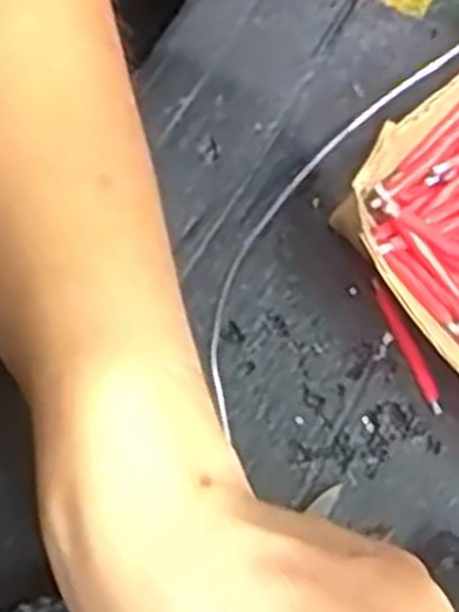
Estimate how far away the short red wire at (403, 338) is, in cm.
37.9
